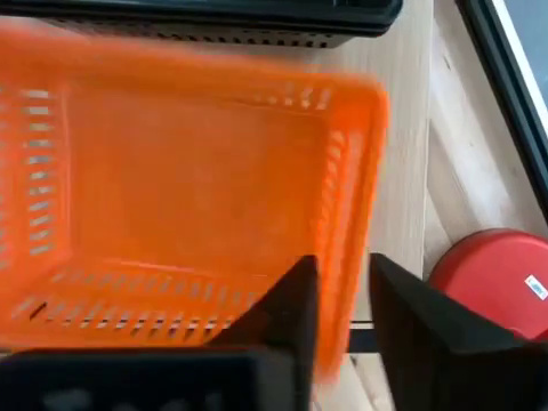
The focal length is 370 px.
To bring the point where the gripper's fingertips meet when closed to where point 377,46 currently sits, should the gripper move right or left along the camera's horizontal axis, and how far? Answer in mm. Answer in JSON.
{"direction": "right", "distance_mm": 34}

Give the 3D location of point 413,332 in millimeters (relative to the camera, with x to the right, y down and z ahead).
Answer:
(27, 24, 68)

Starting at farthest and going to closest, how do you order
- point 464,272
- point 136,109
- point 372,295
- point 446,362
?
point 464,272
point 136,109
point 372,295
point 446,362

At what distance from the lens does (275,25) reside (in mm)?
142

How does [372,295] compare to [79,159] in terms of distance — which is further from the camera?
[79,159]

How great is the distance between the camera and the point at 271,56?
19.5 cm

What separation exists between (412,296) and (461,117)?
32.3cm

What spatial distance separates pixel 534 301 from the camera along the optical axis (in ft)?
1.03

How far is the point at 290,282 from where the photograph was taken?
0.270ft

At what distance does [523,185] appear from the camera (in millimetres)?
339

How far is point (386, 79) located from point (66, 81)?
0.523 feet

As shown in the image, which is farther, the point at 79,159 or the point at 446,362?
the point at 79,159

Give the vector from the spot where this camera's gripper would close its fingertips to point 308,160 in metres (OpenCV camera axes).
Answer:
(-0.003, -0.042, 0.084)

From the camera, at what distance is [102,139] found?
196mm

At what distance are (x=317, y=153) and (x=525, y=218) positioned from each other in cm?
27.4

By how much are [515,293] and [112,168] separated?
0.34 metres

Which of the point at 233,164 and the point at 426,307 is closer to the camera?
the point at 426,307

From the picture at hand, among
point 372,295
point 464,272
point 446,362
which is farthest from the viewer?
point 464,272

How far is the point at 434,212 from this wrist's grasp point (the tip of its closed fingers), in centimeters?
27.3

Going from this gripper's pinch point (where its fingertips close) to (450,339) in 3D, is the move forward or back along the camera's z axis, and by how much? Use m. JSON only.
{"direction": "back", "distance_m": 0.051}

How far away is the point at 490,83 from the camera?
1.099 ft

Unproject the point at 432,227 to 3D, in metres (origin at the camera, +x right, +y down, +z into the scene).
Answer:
(0.154, 0.022, 0.345)

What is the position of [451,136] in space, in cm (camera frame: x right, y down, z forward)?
(17.2, -6.7, 34.0)

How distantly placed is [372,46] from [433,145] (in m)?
0.18

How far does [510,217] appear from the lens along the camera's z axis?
0.34m

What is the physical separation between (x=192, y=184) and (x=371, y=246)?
10.2cm

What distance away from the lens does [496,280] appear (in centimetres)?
31.6
